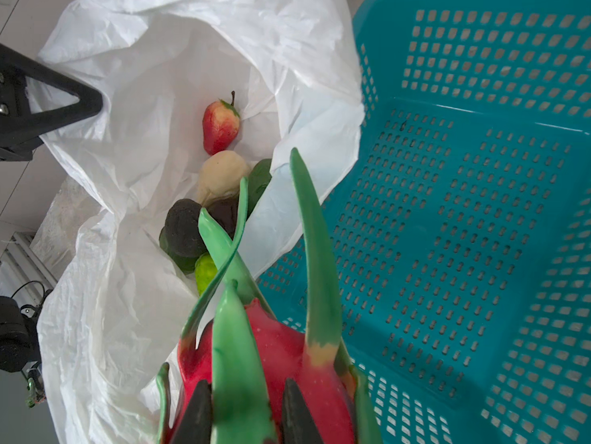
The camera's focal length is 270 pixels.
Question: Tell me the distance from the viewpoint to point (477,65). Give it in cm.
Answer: ~30.3 cm

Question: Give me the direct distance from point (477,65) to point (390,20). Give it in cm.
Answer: ~9.3 cm

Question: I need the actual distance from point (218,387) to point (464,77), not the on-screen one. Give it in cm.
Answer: ~35.8 cm

